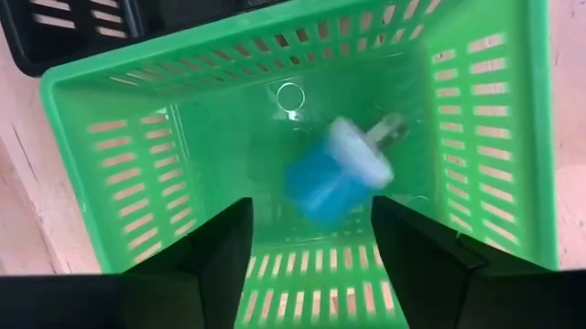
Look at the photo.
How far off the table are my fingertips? 42 millimeters
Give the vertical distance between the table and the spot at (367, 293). 36 millimeters
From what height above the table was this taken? 146 millimeters
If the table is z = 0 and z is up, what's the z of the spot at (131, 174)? 36 millimeters
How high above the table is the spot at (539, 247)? 55 millimeters
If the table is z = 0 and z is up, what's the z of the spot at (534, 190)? 55 millimeters
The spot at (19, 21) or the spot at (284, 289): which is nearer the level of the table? The spot at (284, 289)
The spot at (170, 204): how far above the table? 19 millimeters
